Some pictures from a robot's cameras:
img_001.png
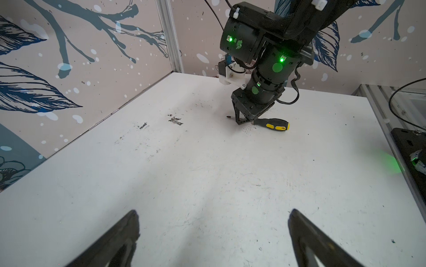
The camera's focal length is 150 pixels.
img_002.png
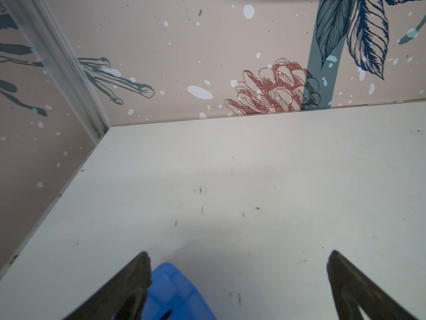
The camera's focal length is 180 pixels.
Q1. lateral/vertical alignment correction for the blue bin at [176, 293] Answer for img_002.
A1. 5.5 cm left and 9.3 cm down should do it.

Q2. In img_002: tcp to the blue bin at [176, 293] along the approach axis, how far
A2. 3.4 cm forward.

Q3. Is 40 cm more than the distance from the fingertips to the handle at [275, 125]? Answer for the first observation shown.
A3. yes

